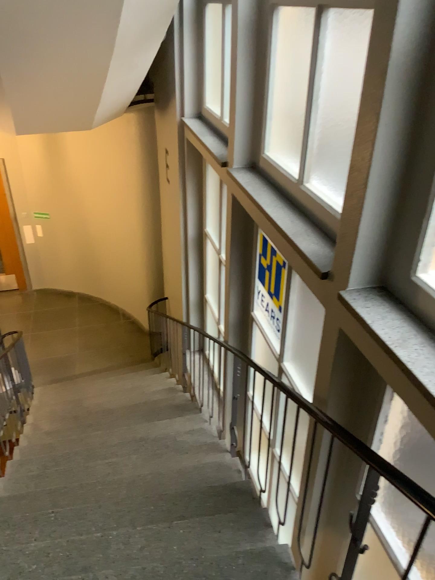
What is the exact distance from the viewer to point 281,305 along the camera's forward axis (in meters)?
3.21

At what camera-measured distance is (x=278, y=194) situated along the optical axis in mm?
2795

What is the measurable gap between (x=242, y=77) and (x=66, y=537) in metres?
2.82

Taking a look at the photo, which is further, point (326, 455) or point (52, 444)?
point (52, 444)

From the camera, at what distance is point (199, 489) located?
2902 millimetres

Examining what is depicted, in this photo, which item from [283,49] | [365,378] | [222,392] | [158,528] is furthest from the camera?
[222,392]

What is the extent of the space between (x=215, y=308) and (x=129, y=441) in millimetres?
1287

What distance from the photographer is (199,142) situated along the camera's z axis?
4.21 metres

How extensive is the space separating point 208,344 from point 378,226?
271 cm

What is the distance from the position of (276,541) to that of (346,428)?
25.2 inches

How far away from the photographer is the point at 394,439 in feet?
7.39

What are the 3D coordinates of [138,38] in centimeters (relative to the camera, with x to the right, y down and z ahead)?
(-53, -166, 327)

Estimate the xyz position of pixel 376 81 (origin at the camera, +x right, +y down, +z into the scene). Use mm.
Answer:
(518, -656, 1562)

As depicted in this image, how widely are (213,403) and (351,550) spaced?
2838 mm

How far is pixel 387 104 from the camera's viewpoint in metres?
1.57

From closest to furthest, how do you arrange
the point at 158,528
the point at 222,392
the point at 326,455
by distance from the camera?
the point at 326,455, the point at 158,528, the point at 222,392

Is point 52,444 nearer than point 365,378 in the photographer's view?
No

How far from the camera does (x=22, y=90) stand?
12.3ft

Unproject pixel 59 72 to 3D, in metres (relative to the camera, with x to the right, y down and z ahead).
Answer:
(-1.14, -1.53, 3.48)

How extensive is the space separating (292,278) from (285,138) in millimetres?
837

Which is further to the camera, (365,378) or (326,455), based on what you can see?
(326,455)

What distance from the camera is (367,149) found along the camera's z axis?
164cm

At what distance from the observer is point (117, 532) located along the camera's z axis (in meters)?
2.52
